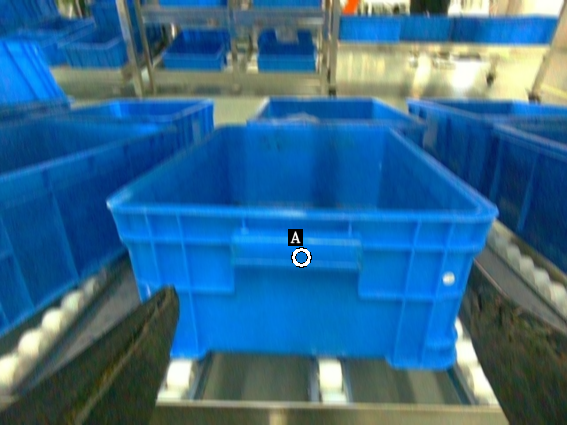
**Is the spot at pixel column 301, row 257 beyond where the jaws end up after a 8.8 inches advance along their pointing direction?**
no

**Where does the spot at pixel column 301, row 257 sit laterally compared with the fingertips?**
left: 0.1 inches

